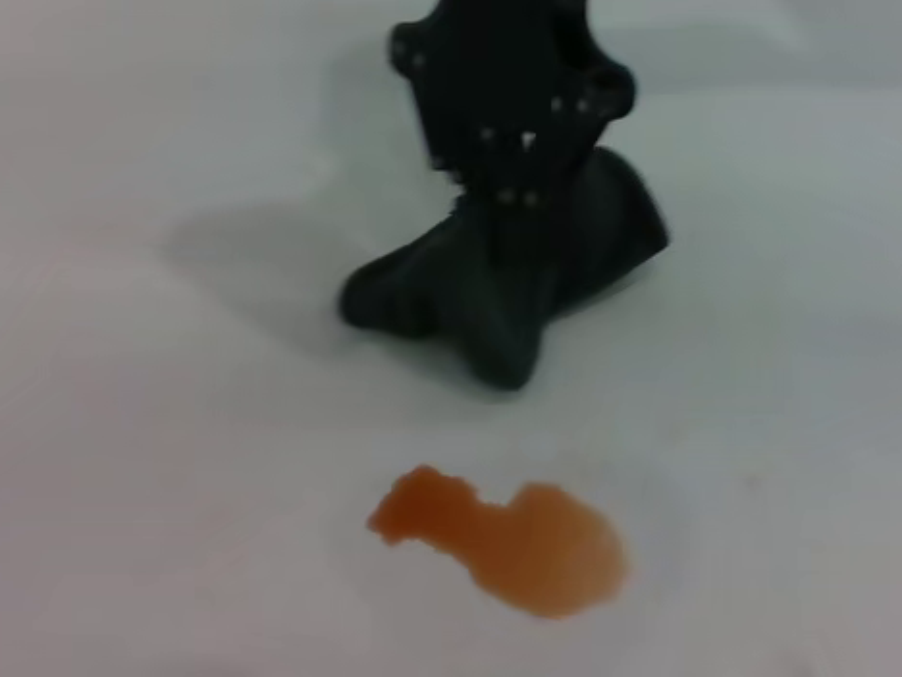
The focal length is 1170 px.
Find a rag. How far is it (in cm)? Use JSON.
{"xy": [509, 261], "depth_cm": 39.9}
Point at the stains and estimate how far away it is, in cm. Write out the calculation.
Pixel: (509, 535)
Opposite edges: (402, 478), (618, 589)
Apparent size = √((618 − 402)² + (589 − 478)²) = 243 px
True size ≈ 7.8 cm
Distance from the camera = focal length × true size / apparent size = 1170 × 7.8 / 243 = 37.6 cm
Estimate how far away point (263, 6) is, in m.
0.626
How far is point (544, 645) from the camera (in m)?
0.330
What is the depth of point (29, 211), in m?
0.491
